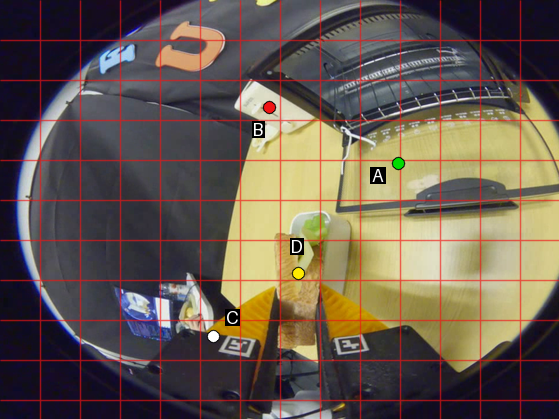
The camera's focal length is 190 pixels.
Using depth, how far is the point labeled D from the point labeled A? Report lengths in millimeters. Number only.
186
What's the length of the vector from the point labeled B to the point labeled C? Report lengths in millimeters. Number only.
398
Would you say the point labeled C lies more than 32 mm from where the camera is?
Yes
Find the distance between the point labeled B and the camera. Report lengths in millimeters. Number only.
330
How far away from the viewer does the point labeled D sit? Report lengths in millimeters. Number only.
119
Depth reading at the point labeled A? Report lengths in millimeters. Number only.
190
